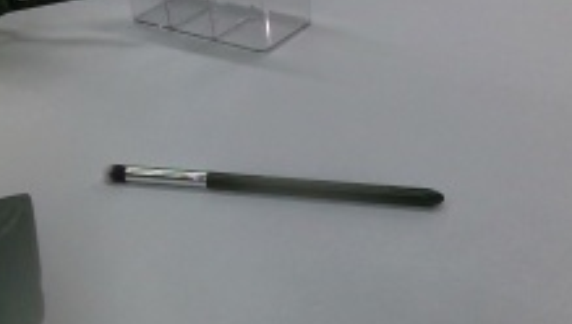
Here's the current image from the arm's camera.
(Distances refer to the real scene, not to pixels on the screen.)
What is the distance between the point at (194, 74) and the point at (500, 163), measured point to point? Roughly 18.5 cm.
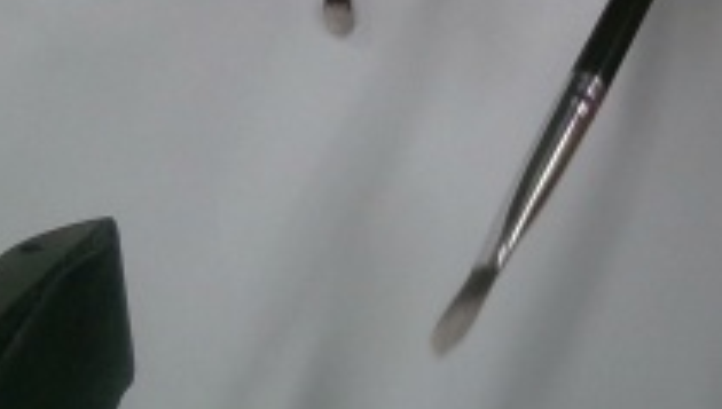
What is the distance between the point at (91, 125) and the point at (452, 390), measured point to point? Roughly 11.8 cm.
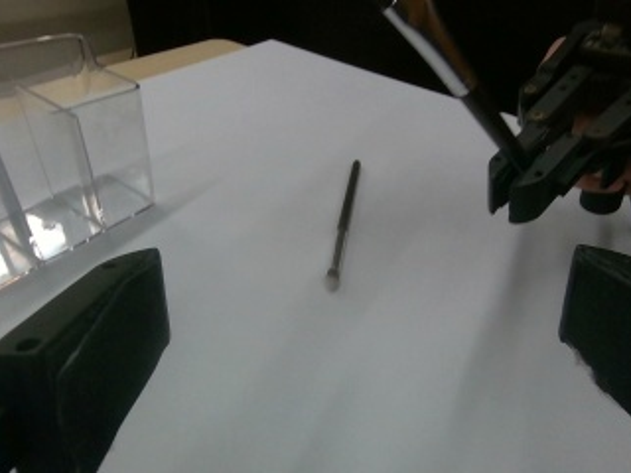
What is the distance between the point at (338, 26) and the point at (180, 274), measured point to point? Roughly 104.0 cm.
